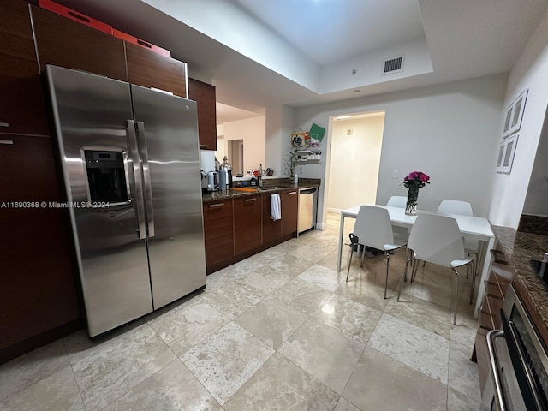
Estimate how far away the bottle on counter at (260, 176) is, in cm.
363.0
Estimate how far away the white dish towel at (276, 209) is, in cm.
293.1
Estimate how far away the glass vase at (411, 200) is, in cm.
220.8
